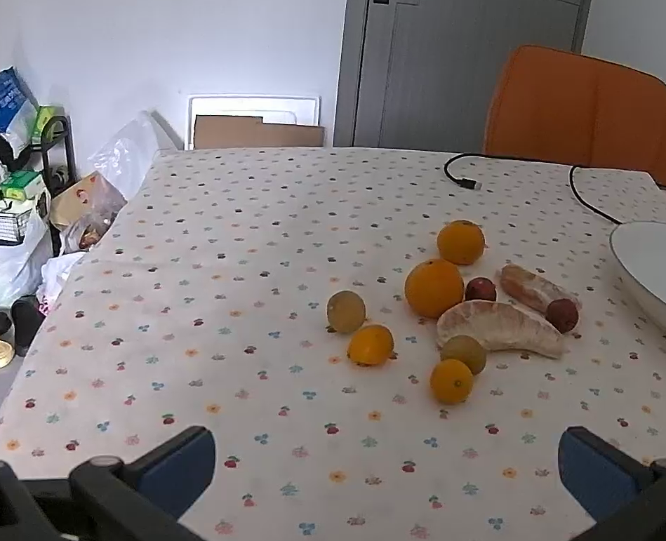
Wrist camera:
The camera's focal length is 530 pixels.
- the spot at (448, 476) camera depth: 0.24 m
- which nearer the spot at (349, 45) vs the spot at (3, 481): The spot at (3, 481)
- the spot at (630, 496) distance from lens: 0.09 m
